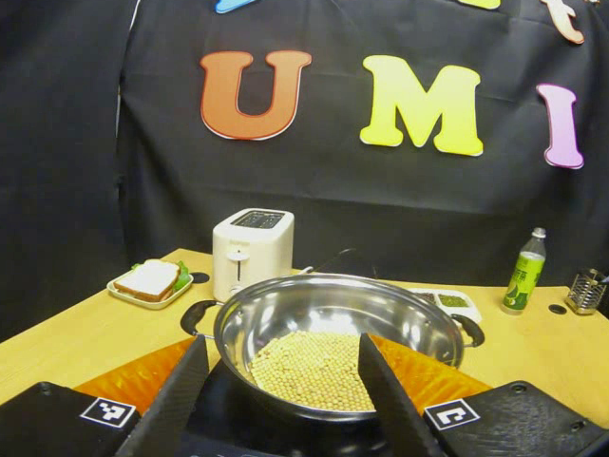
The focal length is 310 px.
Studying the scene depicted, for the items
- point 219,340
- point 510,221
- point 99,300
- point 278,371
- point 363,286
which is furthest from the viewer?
point 510,221

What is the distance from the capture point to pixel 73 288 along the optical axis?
0.706 meters

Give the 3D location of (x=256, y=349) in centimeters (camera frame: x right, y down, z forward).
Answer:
(-5.4, 16.0, 32.5)

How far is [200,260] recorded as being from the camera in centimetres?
73.0

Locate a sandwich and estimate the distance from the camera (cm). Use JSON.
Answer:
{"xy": [150, 283], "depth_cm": 49.7}

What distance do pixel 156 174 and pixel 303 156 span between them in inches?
17.89

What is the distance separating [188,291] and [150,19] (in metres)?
1.029

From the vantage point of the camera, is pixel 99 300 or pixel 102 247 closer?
pixel 99 300

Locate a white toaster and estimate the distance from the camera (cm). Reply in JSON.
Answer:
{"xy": [252, 248], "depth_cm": 48.5}

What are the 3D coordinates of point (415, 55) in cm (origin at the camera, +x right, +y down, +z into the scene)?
(33.0, -55.9, 70.2)

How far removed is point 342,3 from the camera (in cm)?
68.8

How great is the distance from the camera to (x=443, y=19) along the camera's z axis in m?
0.660

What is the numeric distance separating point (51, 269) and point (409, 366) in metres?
0.926

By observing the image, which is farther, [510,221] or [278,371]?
[510,221]

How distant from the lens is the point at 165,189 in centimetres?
84.0

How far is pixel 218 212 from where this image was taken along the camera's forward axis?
833mm

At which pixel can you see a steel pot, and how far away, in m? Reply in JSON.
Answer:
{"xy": [333, 319], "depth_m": 0.389}

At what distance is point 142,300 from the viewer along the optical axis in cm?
46.8

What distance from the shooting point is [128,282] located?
485 mm

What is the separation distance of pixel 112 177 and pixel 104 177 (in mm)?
32
